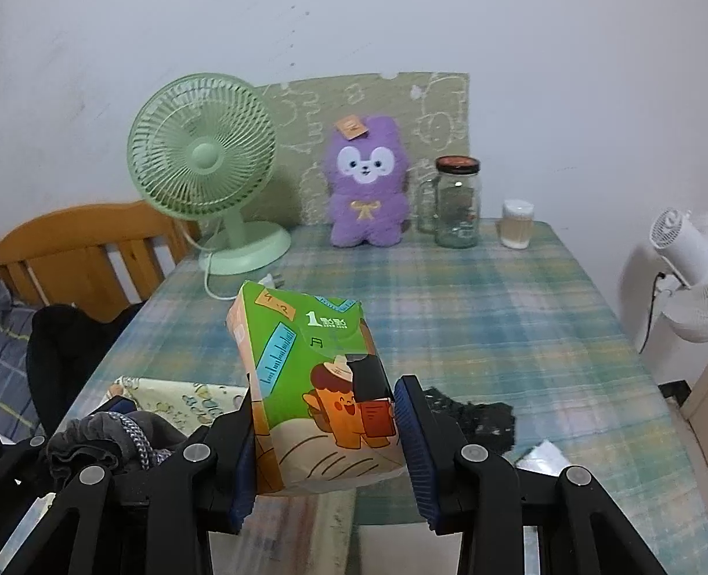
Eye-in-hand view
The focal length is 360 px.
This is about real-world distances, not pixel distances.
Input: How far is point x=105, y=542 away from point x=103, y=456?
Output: The distance separating point x=105, y=542 and point x=103, y=456 is roughly 4.2 centimetres.
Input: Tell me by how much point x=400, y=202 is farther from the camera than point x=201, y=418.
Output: Point x=400, y=202 is more remote from the camera than point x=201, y=418 by 32.7 centimetres.
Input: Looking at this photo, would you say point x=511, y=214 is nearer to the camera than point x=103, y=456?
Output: No
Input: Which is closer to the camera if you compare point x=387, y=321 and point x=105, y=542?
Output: Comparing point x=387, y=321 and point x=105, y=542, the smaller distance from the camera belongs to point x=105, y=542.
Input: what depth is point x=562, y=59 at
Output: Point x=562, y=59 has a depth from the camera of 46.8 centimetres.
